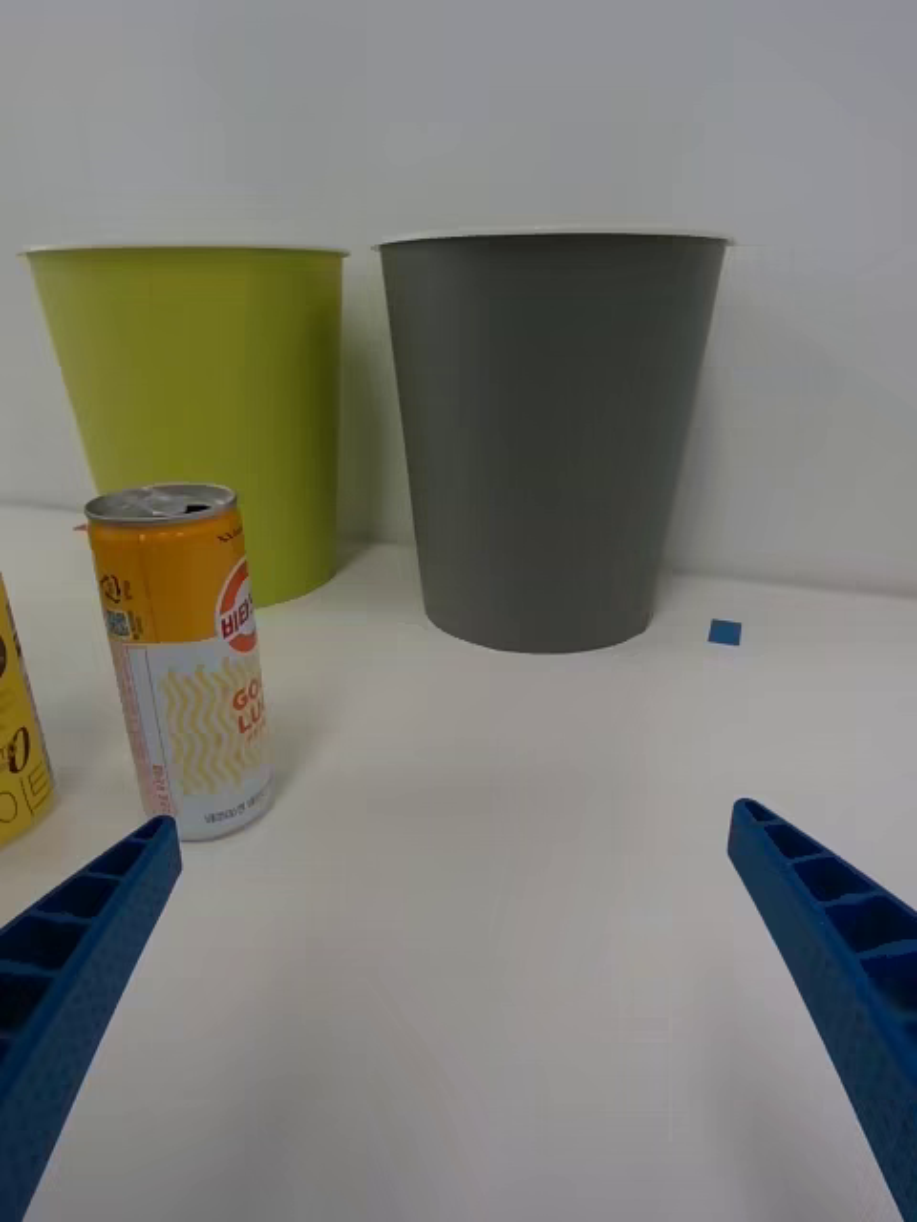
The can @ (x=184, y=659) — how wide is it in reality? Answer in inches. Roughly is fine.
about 2 inches
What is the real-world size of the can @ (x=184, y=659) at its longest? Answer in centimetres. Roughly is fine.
about 14 centimetres
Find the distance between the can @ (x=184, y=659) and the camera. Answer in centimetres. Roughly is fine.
about 27 centimetres
